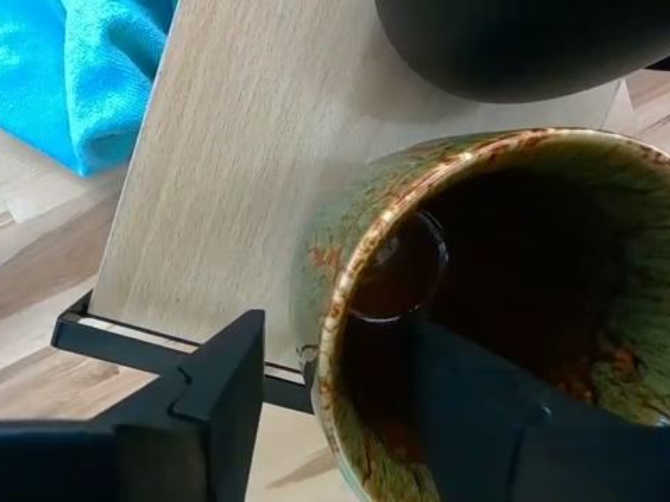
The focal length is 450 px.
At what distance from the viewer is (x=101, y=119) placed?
0.247 metres

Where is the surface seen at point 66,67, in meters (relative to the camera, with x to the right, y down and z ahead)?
(-0.150, -0.103, 0.240)

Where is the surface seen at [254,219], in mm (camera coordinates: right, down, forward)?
(-36, -14, 198)

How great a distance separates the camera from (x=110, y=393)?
13.30 inches

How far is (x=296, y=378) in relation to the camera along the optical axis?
8.45 inches

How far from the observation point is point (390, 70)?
0.661ft

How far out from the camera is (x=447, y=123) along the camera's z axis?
0.695 ft

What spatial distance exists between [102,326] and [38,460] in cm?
15.2

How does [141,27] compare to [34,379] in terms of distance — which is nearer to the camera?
[141,27]

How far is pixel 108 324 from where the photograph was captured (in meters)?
0.182

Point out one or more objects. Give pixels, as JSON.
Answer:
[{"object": "mottled brown mug", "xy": [519, 294]}]

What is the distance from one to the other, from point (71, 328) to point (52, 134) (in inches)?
7.69

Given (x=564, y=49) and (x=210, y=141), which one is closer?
(x=564, y=49)

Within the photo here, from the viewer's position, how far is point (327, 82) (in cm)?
19.6

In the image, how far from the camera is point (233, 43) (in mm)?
184

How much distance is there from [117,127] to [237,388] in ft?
0.742

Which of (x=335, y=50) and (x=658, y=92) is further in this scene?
(x=658, y=92)

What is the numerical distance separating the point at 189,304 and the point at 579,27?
0.554ft
